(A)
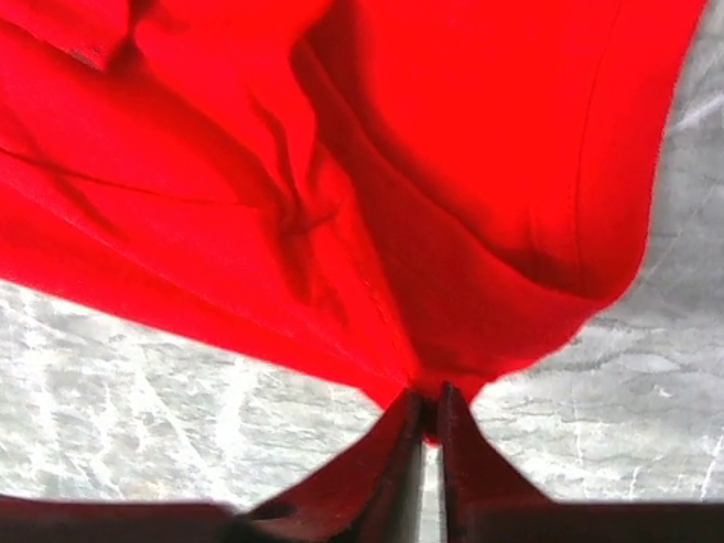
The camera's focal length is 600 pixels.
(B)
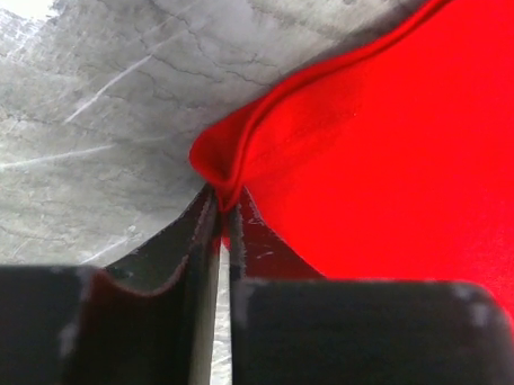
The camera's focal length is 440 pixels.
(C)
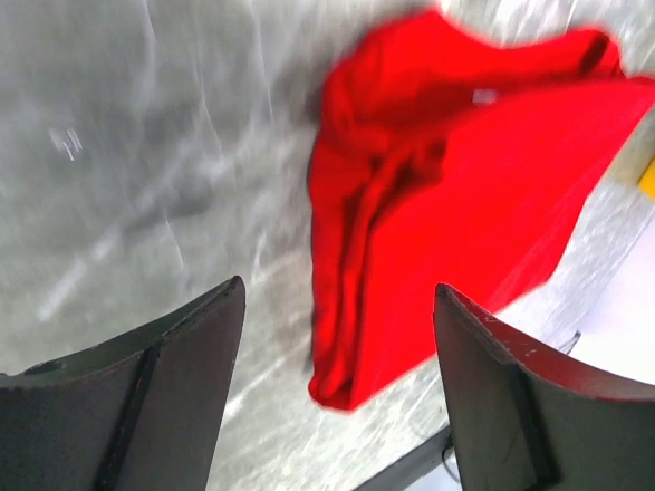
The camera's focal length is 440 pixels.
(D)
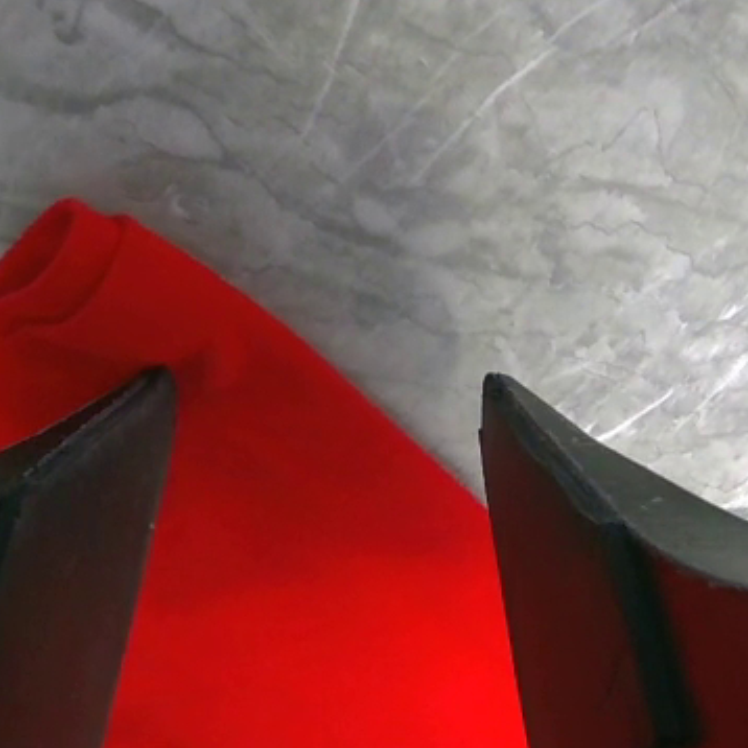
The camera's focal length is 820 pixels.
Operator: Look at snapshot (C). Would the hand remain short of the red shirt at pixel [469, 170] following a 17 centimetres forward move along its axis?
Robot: no
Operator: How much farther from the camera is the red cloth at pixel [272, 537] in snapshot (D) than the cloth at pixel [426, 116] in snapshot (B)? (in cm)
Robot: 3.7 centimetres
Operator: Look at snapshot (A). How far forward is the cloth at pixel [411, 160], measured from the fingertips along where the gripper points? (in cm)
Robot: 3.4 centimetres
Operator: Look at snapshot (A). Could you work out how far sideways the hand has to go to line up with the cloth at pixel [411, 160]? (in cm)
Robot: left 0.5 centimetres
